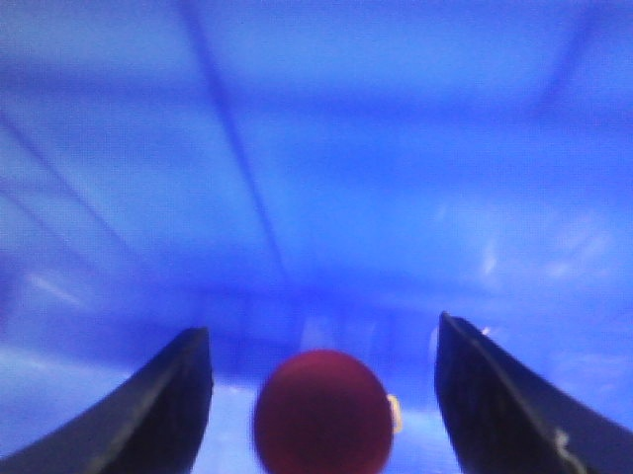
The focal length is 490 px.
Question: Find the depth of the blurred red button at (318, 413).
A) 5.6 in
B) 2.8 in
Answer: A)

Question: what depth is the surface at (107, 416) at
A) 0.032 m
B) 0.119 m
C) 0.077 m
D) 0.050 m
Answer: C)

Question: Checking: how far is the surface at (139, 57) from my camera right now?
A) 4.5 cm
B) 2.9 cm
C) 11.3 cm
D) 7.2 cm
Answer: C)

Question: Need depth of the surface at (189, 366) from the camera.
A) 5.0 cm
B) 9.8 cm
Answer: B)

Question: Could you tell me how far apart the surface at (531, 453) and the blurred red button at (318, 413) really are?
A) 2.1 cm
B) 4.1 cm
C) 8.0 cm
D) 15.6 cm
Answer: C)

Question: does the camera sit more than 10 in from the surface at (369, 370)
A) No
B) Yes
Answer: A)

